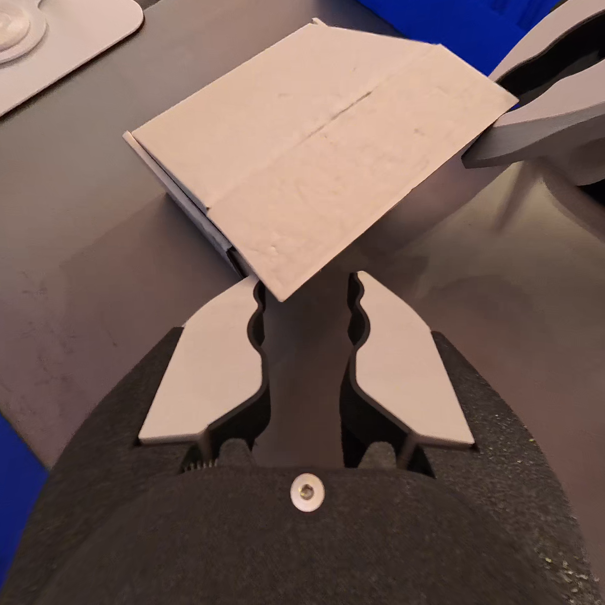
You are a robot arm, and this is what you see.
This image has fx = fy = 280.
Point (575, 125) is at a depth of 107 mm.
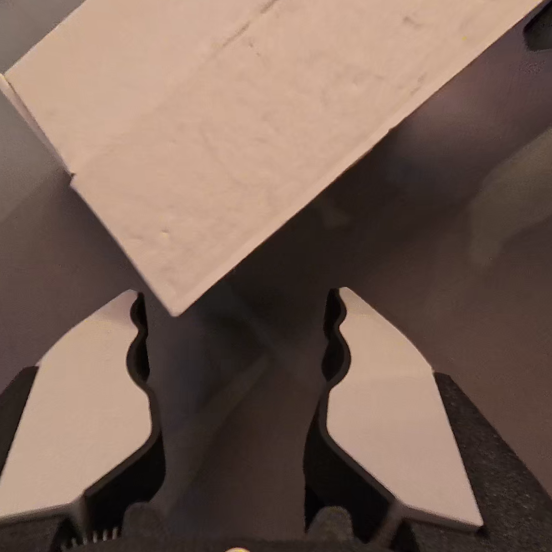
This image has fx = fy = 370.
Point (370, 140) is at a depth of 103 mm.
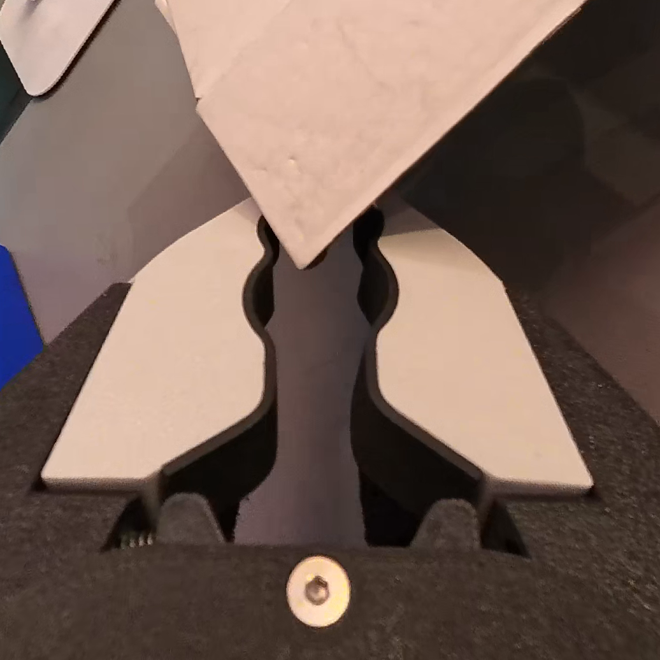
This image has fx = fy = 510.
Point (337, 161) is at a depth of 98 mm.
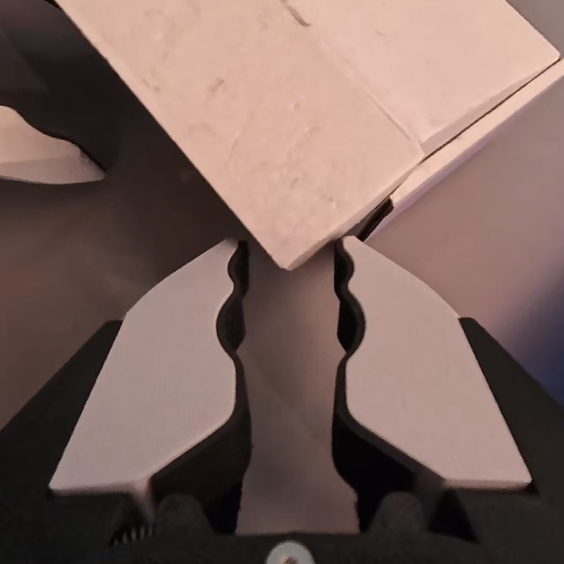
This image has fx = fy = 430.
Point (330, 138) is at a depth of 117 mm.
